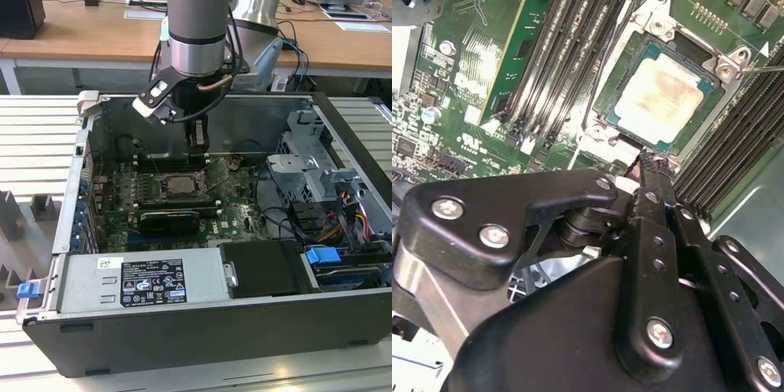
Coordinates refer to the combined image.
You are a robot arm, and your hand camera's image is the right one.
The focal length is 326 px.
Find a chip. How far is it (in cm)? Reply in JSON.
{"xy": [657, 92], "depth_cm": 19.0}
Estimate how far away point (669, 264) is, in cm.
8.5
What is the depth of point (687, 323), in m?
0.08
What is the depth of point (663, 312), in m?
0.07
